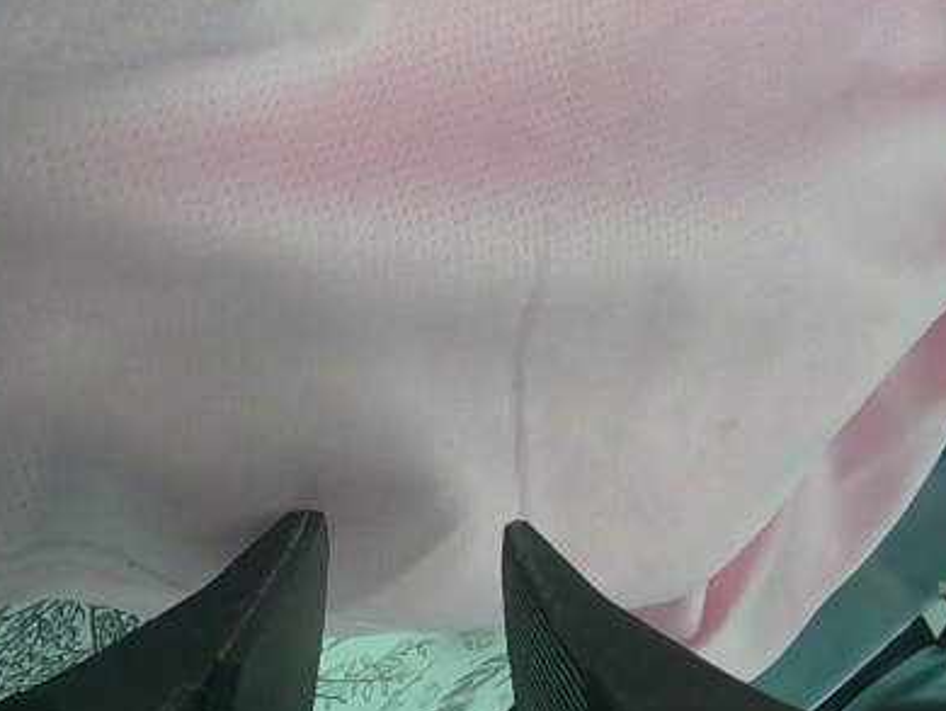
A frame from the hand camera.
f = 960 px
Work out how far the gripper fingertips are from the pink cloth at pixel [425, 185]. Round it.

Approx. 5cm.

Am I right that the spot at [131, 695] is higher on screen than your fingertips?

No.

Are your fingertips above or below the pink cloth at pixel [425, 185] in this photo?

Below.

